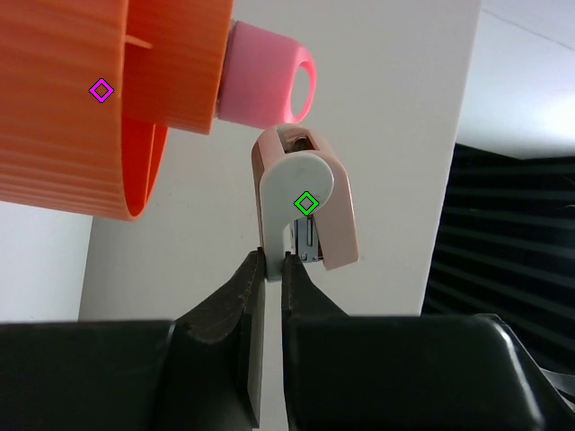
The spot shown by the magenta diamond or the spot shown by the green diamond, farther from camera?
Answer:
The spot shown by the green diamond sits farther back.
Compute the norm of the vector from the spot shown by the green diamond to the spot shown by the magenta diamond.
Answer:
Straight line: 0.072 metres.
